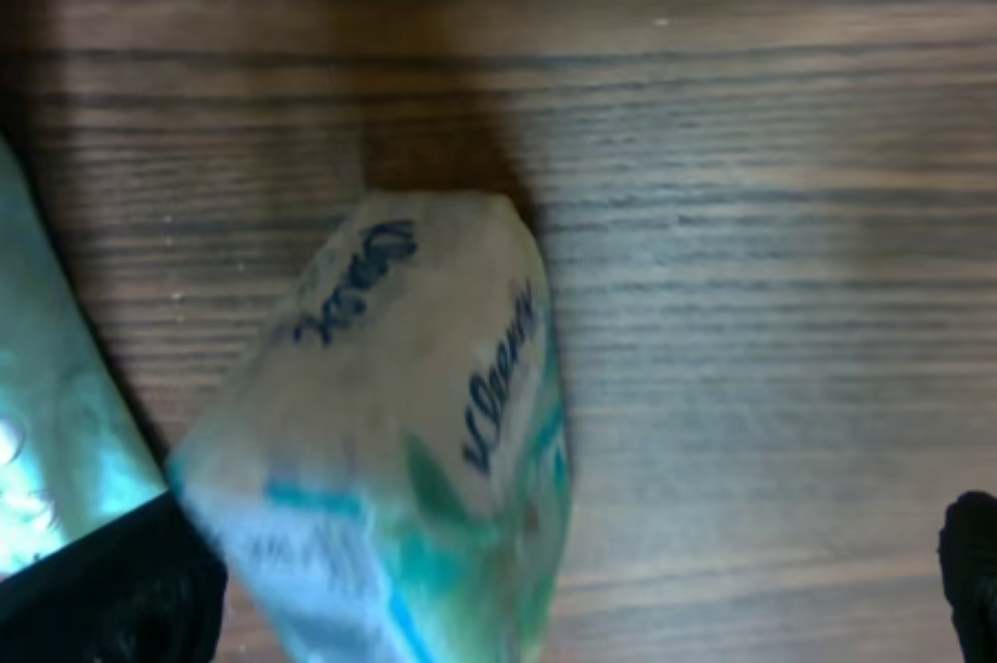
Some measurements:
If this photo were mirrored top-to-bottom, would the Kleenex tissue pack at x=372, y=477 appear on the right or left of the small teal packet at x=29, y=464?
right
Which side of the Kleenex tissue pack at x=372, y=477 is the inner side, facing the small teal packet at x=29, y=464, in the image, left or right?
left
